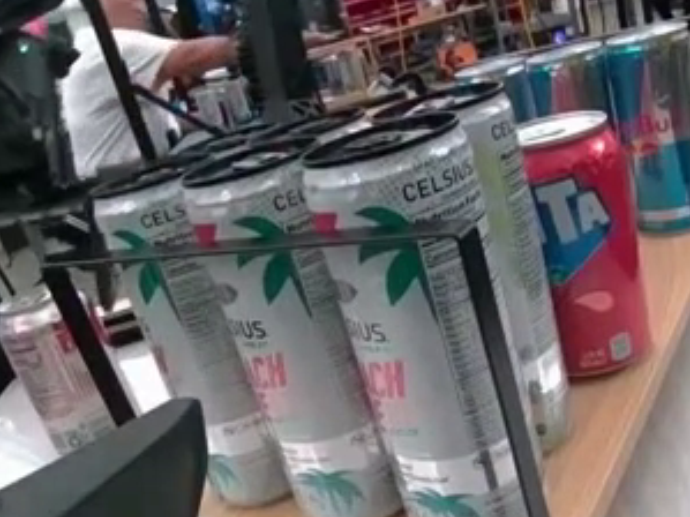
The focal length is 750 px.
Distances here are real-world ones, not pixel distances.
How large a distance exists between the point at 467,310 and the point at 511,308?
0.182 feet

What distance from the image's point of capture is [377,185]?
0.223 metres

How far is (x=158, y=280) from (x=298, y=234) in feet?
0.293

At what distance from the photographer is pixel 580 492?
29.4 cm

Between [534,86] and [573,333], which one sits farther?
[534,86]

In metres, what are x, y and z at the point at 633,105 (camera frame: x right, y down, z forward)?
(0.193, -0.102, 0.491)

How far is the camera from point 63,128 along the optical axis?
21.94 inches

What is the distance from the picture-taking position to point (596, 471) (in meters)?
0.305

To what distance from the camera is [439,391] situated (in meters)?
0.246

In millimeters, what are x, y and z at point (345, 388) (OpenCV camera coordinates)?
(0, 50, 284)

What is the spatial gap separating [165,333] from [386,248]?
13.3 centimetres

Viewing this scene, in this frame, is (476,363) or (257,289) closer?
(476,363)

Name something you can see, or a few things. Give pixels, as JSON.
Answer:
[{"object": "person", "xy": [123, 40]}]

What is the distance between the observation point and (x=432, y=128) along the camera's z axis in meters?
0.251

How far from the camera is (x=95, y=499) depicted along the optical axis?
0.256 ft

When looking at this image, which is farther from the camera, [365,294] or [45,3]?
[45,3]

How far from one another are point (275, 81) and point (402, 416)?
1.532 feet

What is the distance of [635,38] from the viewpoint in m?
0.483
